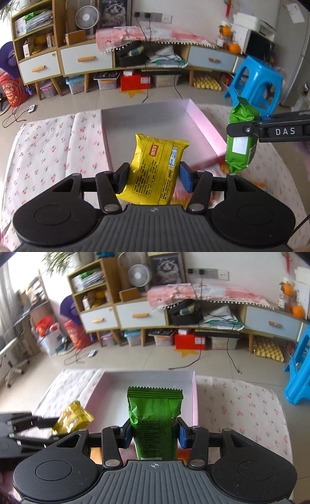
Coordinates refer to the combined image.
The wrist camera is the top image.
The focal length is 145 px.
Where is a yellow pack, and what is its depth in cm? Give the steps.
Position in the image: (155, 171)
Endpoints: (131, 163), (176, 177)
Size in the image = sqrt((176 - 131)**2 + (177 - 163)**2) = 47 px
Real size ~ 4.7 cm
Distance = focal length * real size / size in the image = 145 * 4.7 / 47 = 14.5 cm
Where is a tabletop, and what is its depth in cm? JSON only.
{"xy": [48, 151], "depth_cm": 27.0}
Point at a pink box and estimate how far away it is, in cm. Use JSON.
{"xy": [205, 128], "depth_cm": 35.4}
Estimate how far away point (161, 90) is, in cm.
109.9
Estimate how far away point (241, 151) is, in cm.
17.3
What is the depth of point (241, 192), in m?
0.064
